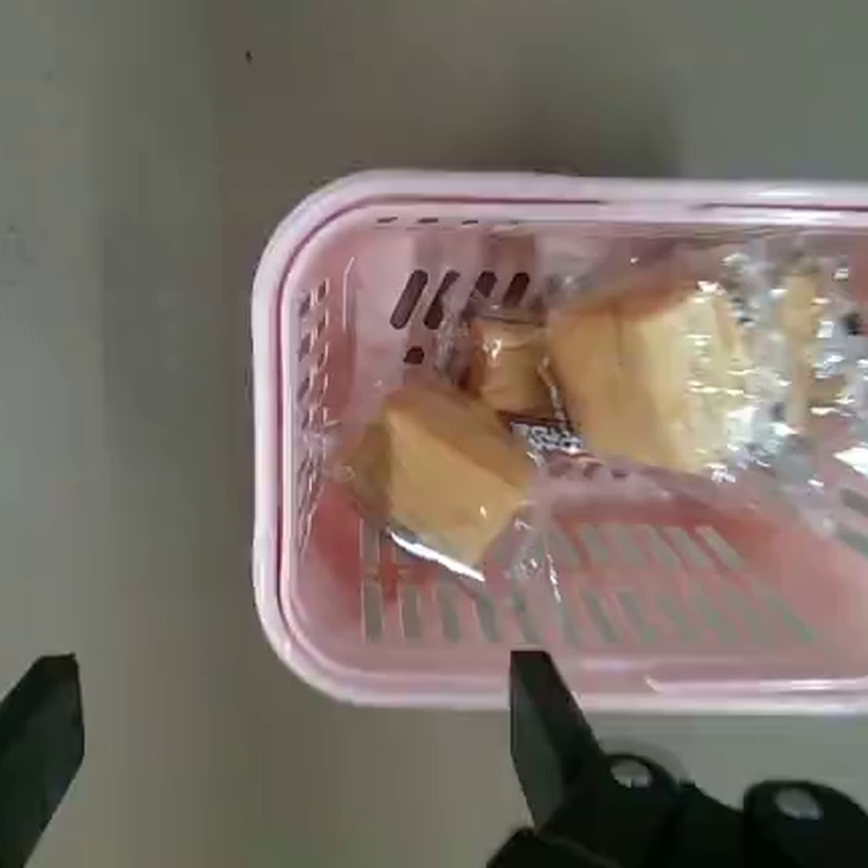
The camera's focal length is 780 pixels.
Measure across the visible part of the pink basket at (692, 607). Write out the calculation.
True size ≈ 20.0 cm
Edge pixels: (615, 710), (622, 181)
Size in the image = √((622 − 615)² + (710 − 181)²) = 529 px
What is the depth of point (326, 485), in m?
0.36
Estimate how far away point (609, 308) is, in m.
0.32
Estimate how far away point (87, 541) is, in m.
0.45
